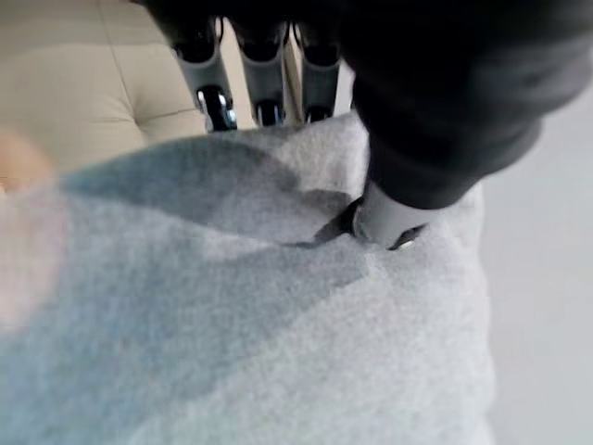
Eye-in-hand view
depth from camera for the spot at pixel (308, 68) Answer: 0.126 m.
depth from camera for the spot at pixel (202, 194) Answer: 0.112 m.
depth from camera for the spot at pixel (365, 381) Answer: 0.110 m.
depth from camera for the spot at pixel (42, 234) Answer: 0.099 m.
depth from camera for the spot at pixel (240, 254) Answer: 0.110 m.
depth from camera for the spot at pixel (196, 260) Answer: 0.108 m.
